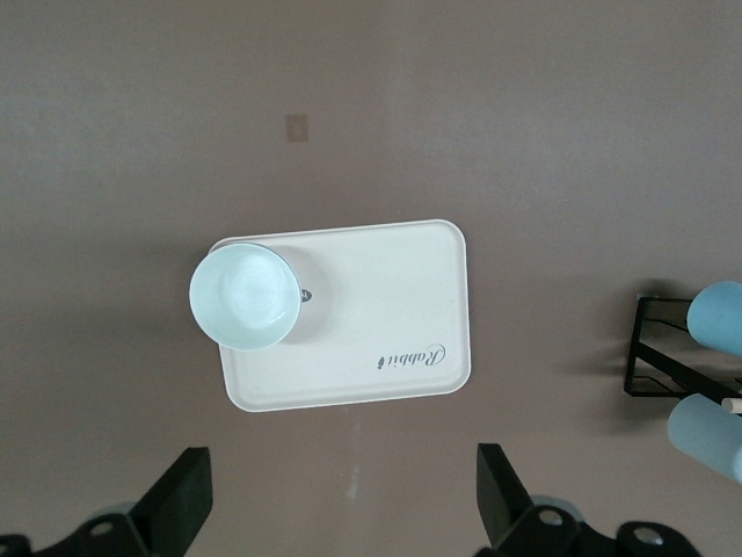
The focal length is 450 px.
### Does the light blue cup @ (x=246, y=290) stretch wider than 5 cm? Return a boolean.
True

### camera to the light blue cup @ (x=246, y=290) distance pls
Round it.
53 cm.

